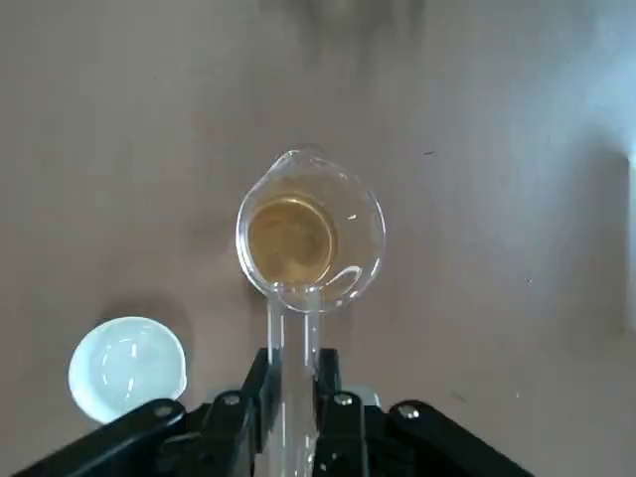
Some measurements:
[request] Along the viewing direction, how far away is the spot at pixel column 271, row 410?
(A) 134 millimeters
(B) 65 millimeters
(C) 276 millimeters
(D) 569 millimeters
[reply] A
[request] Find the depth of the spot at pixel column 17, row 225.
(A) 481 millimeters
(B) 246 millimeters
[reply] B
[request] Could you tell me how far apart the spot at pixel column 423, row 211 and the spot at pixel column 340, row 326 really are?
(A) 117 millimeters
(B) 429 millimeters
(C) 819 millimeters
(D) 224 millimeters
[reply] A
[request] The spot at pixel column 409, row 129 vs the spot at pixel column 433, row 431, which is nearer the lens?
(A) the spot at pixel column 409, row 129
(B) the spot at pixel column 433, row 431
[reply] B
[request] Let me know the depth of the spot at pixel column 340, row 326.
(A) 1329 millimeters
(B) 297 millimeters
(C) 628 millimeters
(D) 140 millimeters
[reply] B
